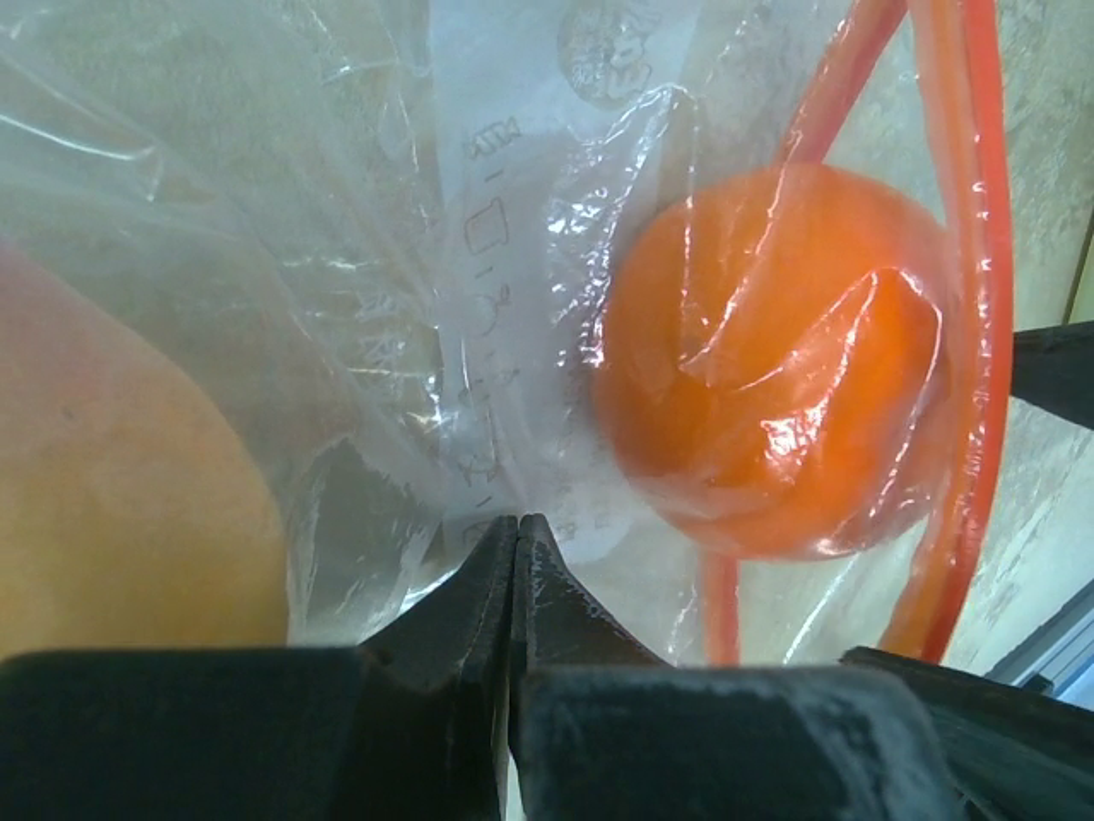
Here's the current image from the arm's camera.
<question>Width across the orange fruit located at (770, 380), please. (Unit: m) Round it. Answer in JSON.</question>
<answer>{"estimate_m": 0.06}</answer>
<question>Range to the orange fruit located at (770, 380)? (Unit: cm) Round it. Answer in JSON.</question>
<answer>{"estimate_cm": 12}</answer>
